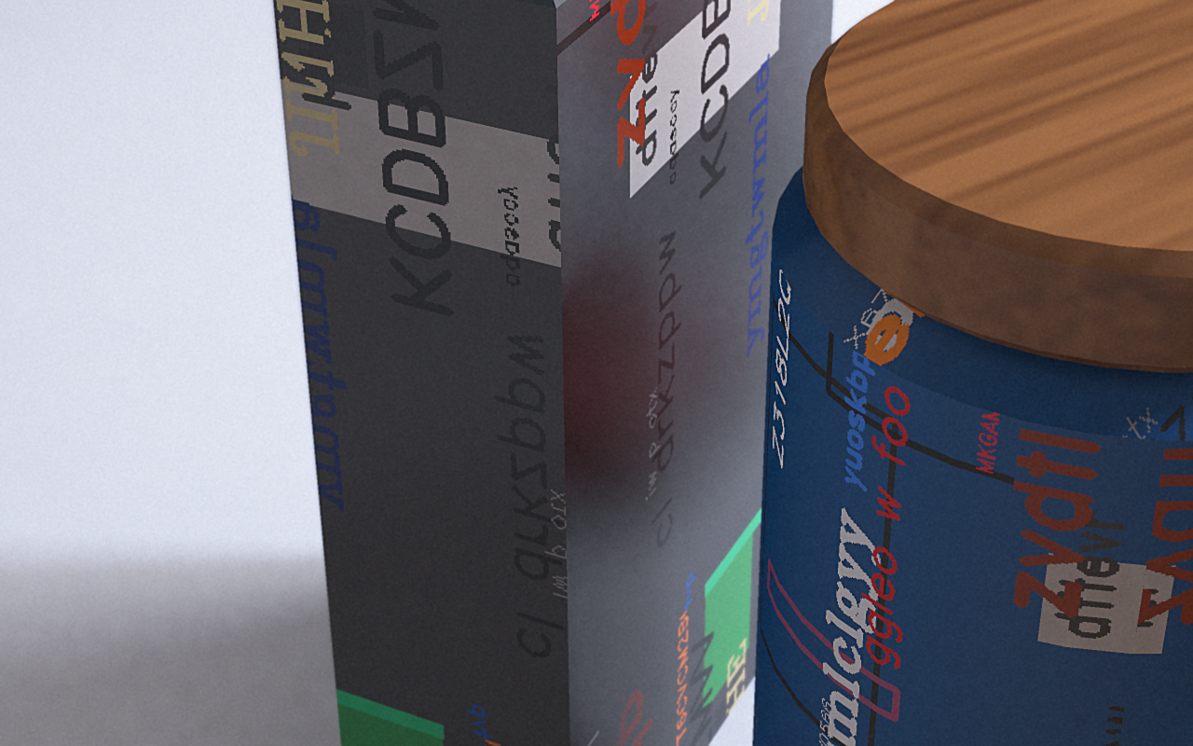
camera to point column 1025, row 390 distance pls
Give it in cm. Digits only.

24.7

Camera-to-point column 711, row 360 range? Give it in cm. Digits only.

34.8

So how far away from us is point column 527, row 284 in this picture? Give it in cm. Digits only.

29.3

Could you check which is nearer to the camera, point column 889, row 412 or point column 331, row 700?

point column 889, row 412

Camera distance of point column 1114, row 572? Give it in cm. Digits only.

25.3

Please verify whether the lens is less than 23 cm from point column 780, row 657.

no

